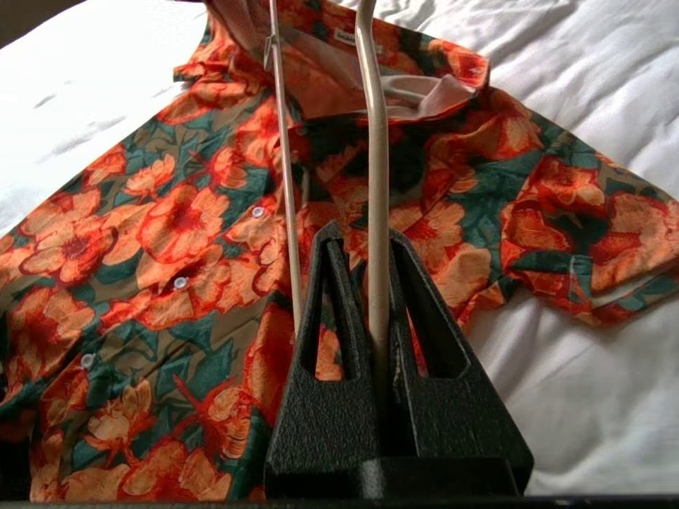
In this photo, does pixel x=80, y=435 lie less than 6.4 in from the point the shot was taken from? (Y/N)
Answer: N
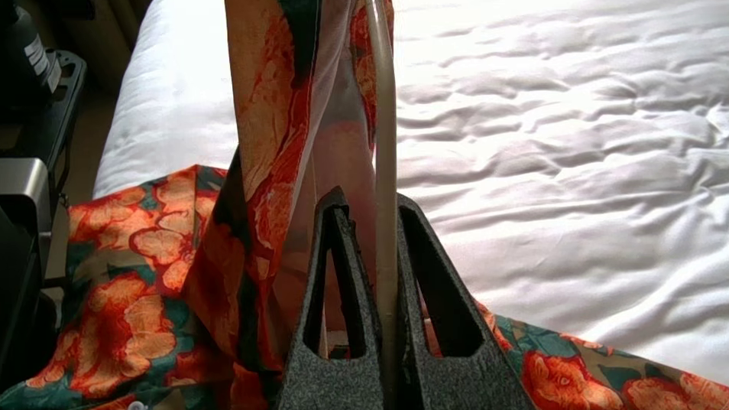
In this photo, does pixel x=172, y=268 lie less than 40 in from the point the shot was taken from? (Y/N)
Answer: Y
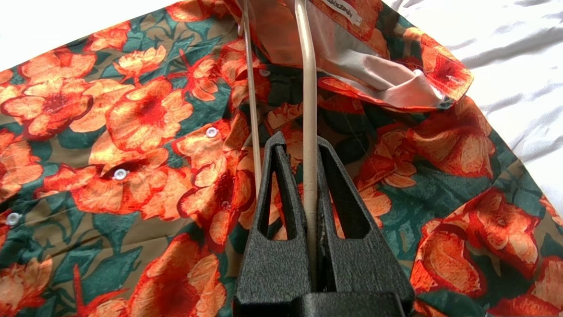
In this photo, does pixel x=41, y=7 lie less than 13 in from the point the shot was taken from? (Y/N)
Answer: N
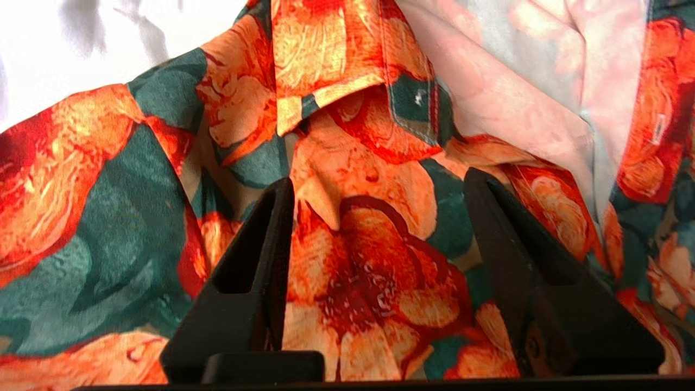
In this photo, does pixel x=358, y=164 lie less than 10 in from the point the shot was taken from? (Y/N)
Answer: Y
